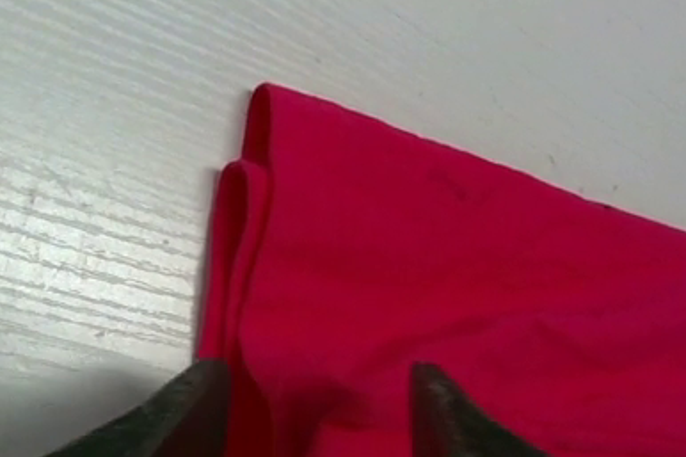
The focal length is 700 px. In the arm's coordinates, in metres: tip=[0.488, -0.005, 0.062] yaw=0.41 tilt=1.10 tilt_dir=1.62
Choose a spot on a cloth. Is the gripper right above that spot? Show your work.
Cloth: pixel (662, 356)
Going straight down, the gripper lands at: (245, 377)
Error right in the picture ≈ 0.177 m
Error up in the picture ≈ 0.007 m
Picture right, in the arm's axes = (cos(yaw), sin(yaw)) = (cos(0.41), sin(0.41)) = (0.917, 0.399)
Picture up, in the arm's axes = (-sin(yaw), cos(yaw)) = (-0.399, 0.917)
Move = error right * picture right + error up * picture up = 0.177 * (0.917, 0.399) + 0.007 * (-0.399, 0.917) = (0.160, 0.077) m
Target = tip + move = (0.488, -0.005) + (0.160, 0.077) = (0.648, 0.072) m
Length of the move = sqrt(0.160^2 + 0.077^2) = 0.178 m
Lined up (within 0.02 m)? 0.178 >= 0.02, so no
